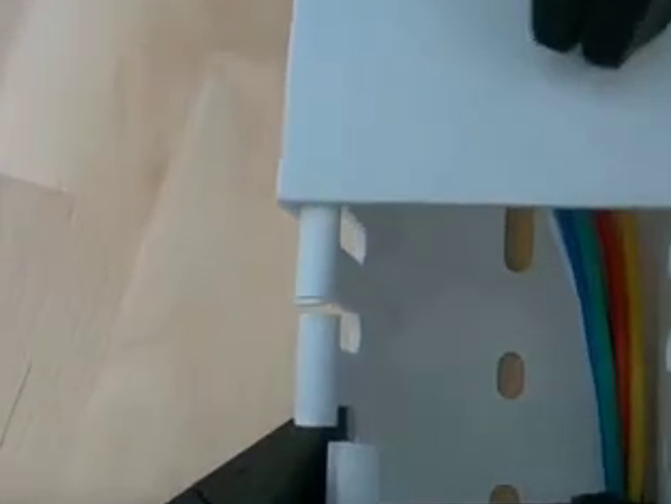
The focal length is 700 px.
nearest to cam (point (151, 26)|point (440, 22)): Point (440, 22)
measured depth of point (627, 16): 71 millimetres
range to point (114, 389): 130 millimetres
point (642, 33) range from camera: 75 millimetres
